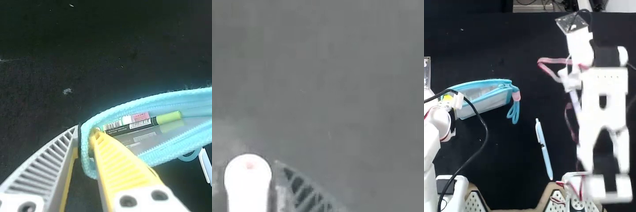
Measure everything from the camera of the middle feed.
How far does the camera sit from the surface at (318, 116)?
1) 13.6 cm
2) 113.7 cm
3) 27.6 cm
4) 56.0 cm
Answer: 3
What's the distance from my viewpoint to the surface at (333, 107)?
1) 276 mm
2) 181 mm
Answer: 1
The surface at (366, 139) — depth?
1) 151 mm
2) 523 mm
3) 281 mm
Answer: 3
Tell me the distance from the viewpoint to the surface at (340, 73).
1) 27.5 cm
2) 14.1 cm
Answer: 1
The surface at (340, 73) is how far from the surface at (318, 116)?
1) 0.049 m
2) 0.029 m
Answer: 2
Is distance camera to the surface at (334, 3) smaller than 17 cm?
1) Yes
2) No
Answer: 2
